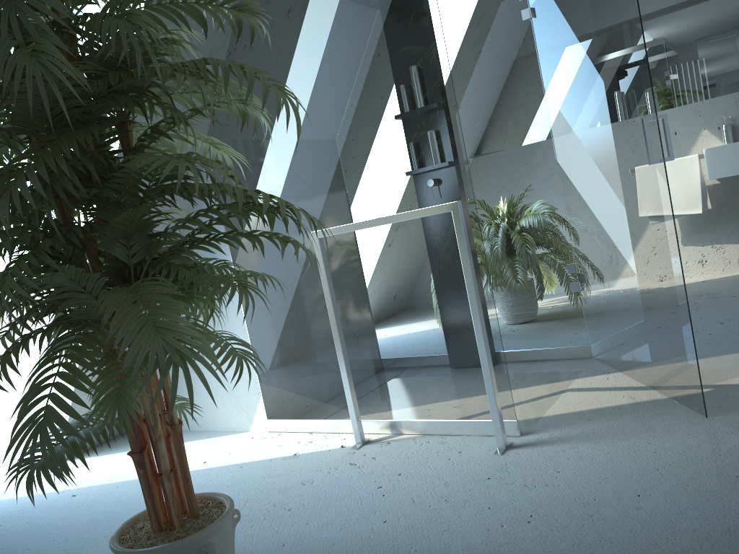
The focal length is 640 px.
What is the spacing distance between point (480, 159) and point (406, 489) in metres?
1.80

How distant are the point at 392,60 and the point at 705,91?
3227mm

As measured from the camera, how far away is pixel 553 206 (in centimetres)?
308

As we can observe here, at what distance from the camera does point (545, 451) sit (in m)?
2.10

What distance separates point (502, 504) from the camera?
179cm

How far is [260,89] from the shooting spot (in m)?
2.64

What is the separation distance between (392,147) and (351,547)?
1.37 metres

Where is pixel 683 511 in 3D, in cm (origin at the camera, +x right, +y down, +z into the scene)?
(77, 58, 157)

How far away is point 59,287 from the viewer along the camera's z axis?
4.46 feet

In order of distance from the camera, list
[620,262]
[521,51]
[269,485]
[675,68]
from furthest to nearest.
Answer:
[675,68]
[521,51]
[620,262]
[269,485]

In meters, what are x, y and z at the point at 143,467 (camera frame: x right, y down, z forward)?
(-0.51, 0.43, 1.44)

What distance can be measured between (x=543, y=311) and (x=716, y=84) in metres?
2.51

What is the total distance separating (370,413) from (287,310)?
568 mm

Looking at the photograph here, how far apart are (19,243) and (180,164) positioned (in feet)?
1.53

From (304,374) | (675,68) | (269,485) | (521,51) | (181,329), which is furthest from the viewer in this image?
(675,68)

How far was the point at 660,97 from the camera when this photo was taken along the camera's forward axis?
4.66 m

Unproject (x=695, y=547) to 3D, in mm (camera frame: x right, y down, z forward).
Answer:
(719, 598, 1412)

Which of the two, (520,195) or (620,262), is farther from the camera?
(520,195)

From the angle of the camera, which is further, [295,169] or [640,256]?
[295,169]

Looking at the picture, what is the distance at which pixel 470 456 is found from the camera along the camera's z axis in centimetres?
219

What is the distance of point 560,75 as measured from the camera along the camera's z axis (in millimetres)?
2763

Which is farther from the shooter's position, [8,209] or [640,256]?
[640,256]

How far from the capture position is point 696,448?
190 centimetres
